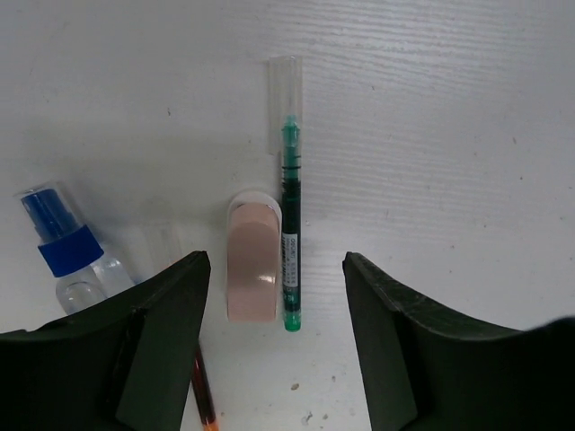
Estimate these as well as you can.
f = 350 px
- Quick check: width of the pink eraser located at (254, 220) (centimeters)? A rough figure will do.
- Approx. 2 cm
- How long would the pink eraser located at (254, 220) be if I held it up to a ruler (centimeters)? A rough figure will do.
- Approx. 6 cm
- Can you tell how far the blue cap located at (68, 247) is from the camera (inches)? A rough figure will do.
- Approx. 6 in
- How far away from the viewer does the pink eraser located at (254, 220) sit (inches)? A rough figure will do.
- Approx. 6 in
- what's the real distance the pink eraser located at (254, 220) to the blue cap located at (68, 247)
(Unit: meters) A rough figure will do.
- Approx. 0.09 m
